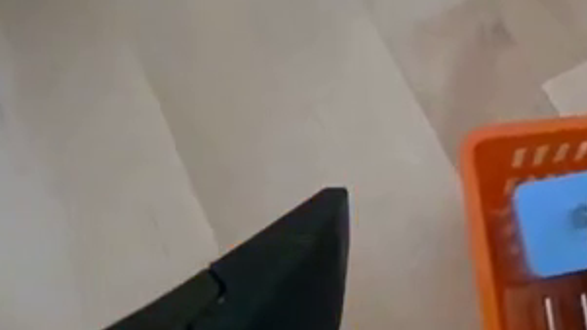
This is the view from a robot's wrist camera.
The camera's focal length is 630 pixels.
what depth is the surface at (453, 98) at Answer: The surface at (453, 98) sits about 245 millimeters away.
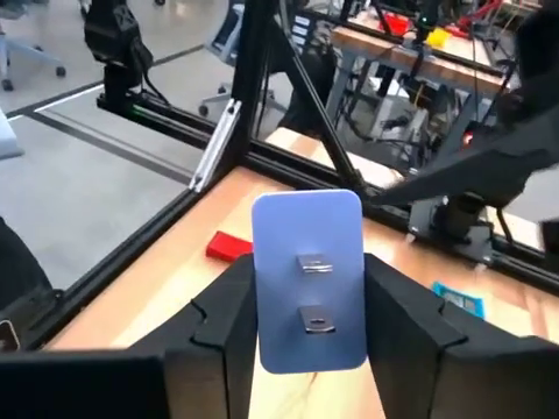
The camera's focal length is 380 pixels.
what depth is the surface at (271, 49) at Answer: The surface at (271, 49) sits about 529 millimeters away.
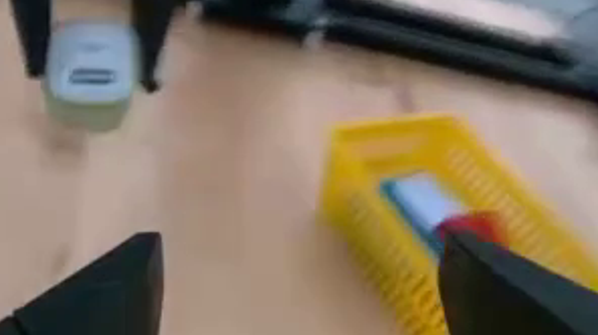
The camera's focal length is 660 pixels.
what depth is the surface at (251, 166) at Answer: The surface at (251, 166) sits about 429 millimeters away.
